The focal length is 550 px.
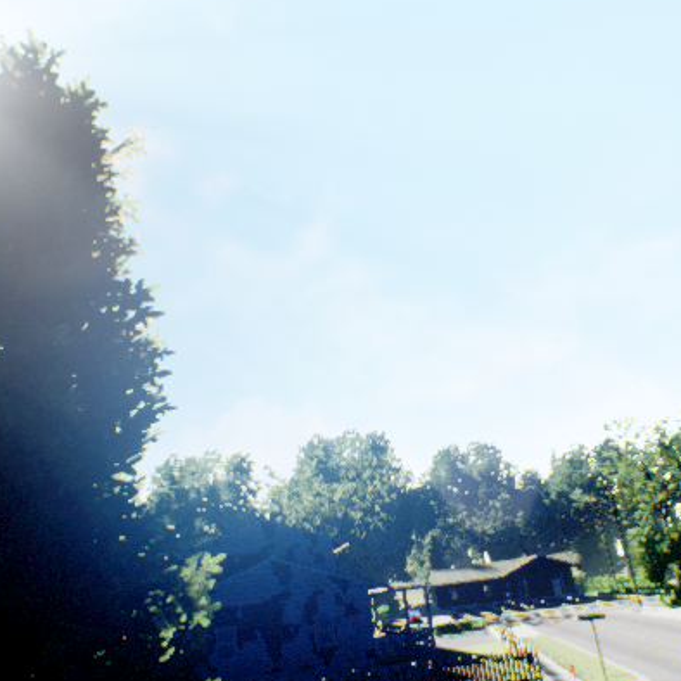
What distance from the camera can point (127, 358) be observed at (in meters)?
9.77

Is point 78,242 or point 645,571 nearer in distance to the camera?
point 78,242

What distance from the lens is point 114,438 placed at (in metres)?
10.4

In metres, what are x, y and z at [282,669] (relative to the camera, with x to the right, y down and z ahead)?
(-2.91, 16.73, 26.73)

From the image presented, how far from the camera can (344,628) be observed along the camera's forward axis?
2806cm

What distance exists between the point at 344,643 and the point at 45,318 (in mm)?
24680

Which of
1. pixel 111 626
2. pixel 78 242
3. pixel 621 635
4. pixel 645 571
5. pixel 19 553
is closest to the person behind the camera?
pixel 19 553

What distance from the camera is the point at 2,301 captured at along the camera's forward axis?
31.0 feet

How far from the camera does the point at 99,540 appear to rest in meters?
8.86

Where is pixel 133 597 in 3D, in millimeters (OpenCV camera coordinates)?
(-3584, 4509, 9456)

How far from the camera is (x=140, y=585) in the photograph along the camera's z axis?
28.6ft

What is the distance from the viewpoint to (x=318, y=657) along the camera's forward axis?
27226 millimetres

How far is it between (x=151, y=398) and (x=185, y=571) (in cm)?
328

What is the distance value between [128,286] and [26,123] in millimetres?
4696

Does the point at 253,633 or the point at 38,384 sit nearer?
the point at 38,384

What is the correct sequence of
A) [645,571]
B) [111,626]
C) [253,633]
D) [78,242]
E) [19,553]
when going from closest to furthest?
[19,553] < [111,626] < [78,242] < [253,633] < [645,571]

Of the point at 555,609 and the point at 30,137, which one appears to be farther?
the point at 555,609

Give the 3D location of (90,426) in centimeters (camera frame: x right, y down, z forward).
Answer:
(-437, 156, 986)

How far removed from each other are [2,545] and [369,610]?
924 inches

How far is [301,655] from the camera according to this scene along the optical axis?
27146 mm

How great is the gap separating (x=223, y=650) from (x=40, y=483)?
33020mm

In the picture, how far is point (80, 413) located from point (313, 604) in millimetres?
21793

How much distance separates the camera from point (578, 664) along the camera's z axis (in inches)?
913
